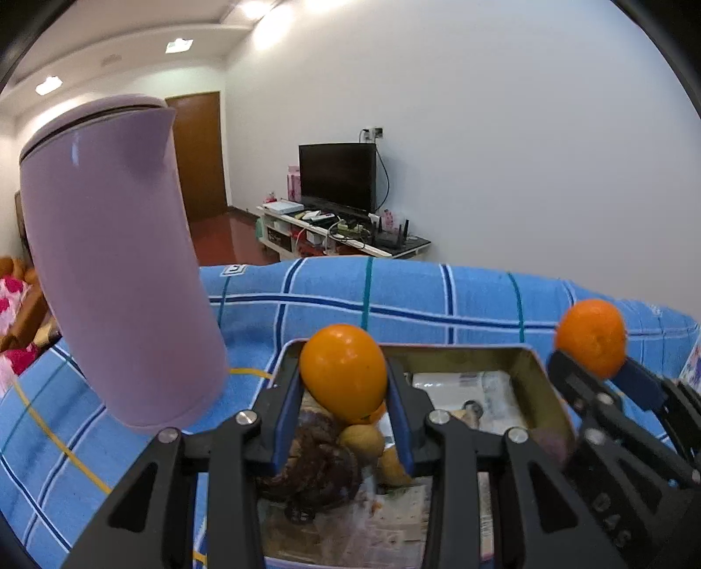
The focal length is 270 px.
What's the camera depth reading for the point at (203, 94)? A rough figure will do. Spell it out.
Two hundred seventy-four centimetres.
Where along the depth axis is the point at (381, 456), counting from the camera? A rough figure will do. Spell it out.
Fourteen centimetres.
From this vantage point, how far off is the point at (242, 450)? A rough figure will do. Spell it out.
Six centimetres.
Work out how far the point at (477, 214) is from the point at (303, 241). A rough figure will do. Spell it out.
One hundred twenty-two centimetres.
